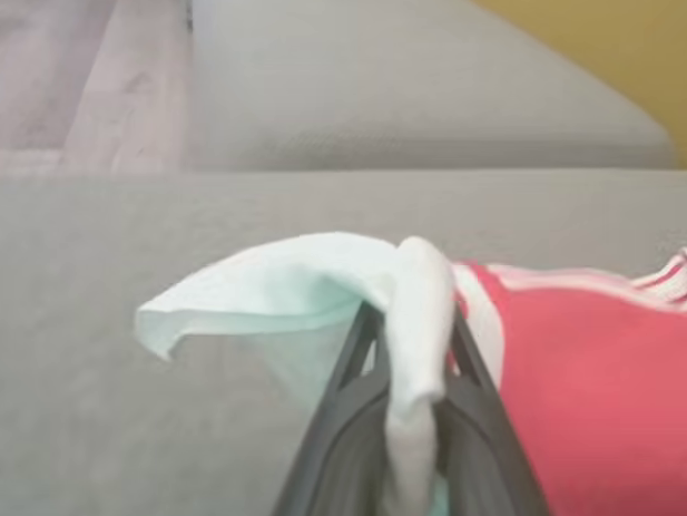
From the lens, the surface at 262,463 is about 181 mm away.
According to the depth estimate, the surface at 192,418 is 193 mm from the camera.
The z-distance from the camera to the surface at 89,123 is 1246 mm.
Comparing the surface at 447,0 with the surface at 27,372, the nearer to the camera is the surface at 27,372.
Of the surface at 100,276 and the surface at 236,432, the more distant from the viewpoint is the surface at 100,276.
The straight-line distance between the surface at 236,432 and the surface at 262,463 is 15 mm.
